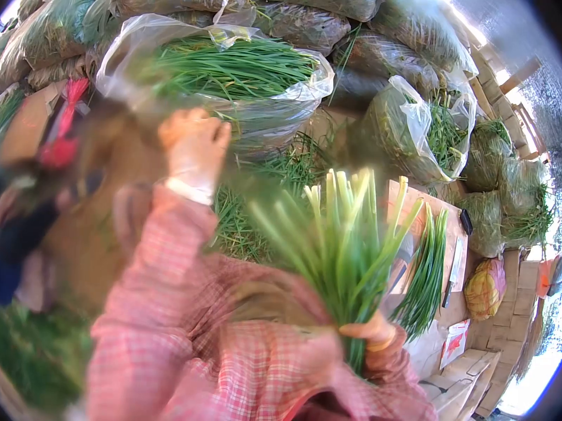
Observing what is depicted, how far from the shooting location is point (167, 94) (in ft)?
1.384

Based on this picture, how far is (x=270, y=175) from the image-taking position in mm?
777

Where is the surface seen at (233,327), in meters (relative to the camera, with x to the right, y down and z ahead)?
(-0.067, 0.170, 0.274)

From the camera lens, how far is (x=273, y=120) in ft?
1.990

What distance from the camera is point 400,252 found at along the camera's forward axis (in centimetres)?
55.9

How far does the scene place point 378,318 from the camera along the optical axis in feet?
0.966

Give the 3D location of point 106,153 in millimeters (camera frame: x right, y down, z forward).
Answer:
(-722, -244, 661)

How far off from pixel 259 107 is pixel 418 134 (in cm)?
46.1

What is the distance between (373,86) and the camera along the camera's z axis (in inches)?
32.35

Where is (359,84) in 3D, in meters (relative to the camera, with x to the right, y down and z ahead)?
(0.372, -0.584, 0.831)

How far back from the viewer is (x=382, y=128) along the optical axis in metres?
0.682

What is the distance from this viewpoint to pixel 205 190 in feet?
0.777

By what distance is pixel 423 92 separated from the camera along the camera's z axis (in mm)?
819
